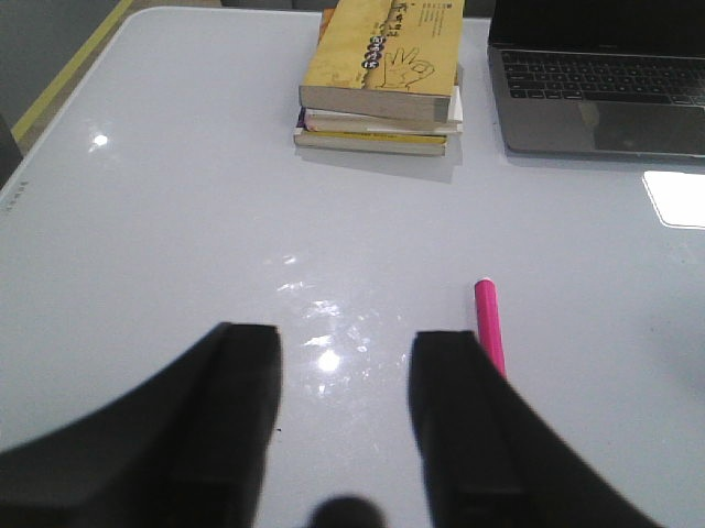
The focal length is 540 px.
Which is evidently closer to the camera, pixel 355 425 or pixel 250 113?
pixel 355 425

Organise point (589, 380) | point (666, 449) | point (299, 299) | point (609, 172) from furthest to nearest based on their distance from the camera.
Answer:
point (609, 172) → point (299, 299) → point (589, 380) → point (666, 449)

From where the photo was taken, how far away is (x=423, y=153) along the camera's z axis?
1.780 feet

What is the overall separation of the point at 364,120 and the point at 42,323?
32.7cm

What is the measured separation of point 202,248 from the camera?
1.505 ft

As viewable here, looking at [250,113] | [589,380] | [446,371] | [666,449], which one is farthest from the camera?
[250,113]

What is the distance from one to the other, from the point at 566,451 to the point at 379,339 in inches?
12.79

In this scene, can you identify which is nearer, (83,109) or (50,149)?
(50,149)

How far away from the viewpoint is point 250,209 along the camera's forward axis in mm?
492

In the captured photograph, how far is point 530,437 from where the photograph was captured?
81mm

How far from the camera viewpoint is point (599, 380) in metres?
0.38

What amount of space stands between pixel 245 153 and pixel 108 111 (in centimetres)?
17.1

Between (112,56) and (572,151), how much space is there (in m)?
0.55

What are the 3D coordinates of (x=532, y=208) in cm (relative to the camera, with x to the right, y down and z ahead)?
(16.4, -2.8, 49.5)

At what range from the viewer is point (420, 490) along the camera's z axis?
0.33 meters

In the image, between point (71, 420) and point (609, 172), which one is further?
point (609, 172)

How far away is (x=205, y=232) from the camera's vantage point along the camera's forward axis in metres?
0.47

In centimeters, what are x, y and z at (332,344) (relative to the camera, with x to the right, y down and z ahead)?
(-1.6, 7.7, 39.6)

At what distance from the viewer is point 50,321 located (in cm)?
40.7

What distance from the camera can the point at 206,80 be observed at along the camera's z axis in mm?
635

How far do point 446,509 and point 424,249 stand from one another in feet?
1.27

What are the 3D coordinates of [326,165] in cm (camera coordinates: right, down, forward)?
(-2.7, -7.3, 53.4)

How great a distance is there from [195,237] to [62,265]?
0.11 meters
